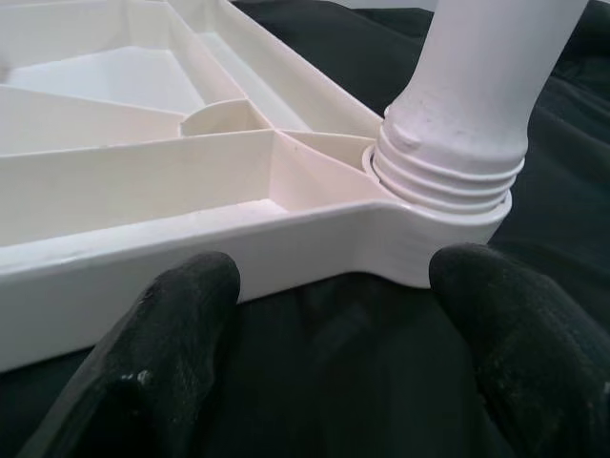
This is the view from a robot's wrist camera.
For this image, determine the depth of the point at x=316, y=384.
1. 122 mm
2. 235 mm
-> 1. 122 mm
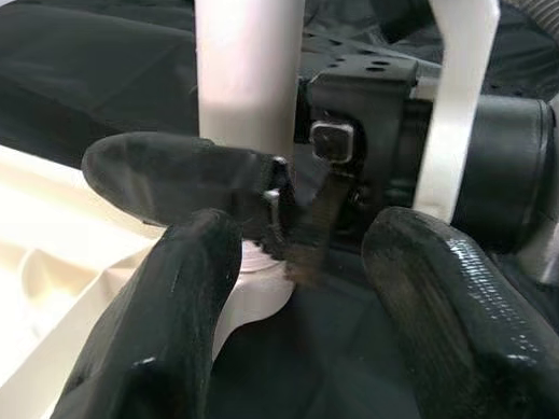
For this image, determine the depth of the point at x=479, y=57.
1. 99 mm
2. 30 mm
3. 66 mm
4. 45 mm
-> 1. 99 mm
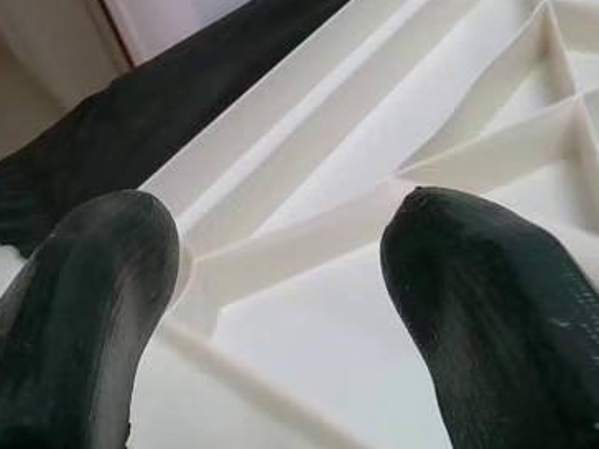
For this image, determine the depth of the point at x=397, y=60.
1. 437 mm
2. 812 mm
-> 1. 437 mm
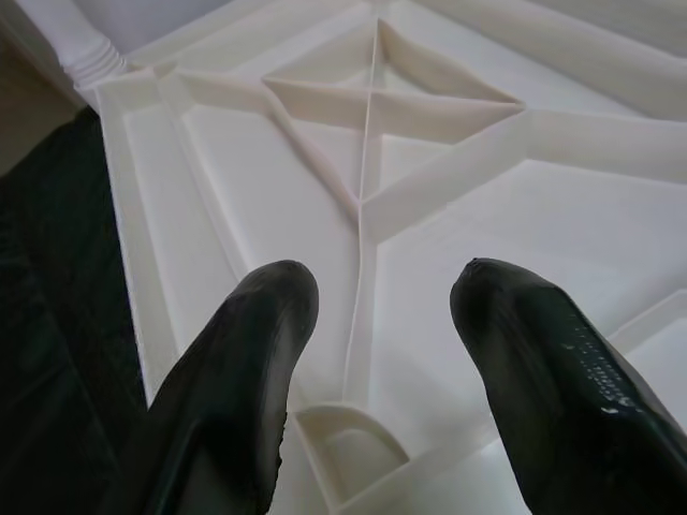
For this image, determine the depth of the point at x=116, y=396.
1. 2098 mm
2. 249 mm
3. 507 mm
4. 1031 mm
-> 2. 249 mm
